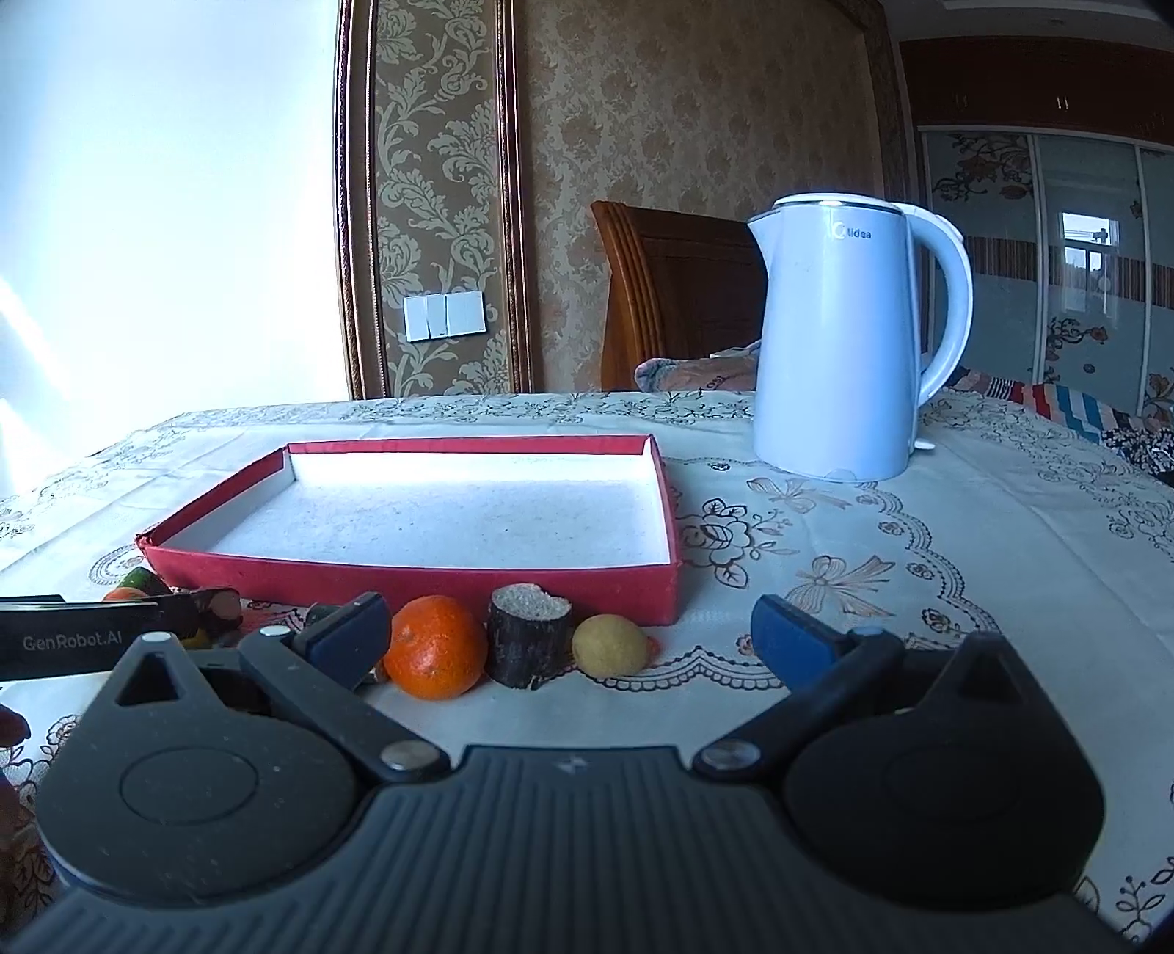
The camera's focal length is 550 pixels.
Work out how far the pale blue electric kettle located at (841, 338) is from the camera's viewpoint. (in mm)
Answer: 385mm
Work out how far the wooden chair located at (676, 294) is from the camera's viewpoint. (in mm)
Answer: 1350mm
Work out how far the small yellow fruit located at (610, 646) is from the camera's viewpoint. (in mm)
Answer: 210mm
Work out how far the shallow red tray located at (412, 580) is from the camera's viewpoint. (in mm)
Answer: 247mm
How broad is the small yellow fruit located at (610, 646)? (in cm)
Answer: 3.4cm
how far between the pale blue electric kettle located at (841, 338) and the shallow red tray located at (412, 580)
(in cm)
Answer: 35.4cm
